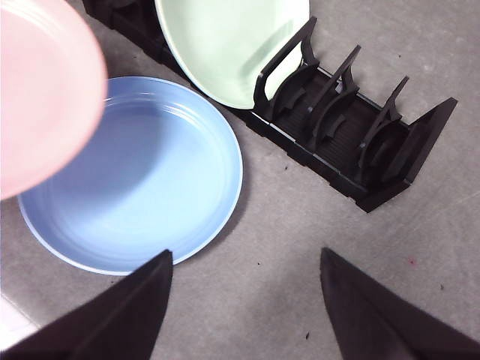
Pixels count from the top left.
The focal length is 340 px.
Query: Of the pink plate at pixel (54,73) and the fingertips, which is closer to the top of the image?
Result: the pink plate at pixel (54,73)
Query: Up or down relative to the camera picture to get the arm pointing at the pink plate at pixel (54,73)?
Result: up
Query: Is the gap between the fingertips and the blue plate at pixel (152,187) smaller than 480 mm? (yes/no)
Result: yes
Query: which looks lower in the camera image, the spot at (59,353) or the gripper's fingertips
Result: the spot at (59,353)
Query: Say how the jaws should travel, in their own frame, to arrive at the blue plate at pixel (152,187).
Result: left 91 mm, down 54 mm, forward 200 mm
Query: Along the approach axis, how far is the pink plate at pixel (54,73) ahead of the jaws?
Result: 196 mm
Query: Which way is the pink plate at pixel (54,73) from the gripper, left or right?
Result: left
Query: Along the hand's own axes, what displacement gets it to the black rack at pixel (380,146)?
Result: right 150 mm, down 31 mm, forward 261 mm
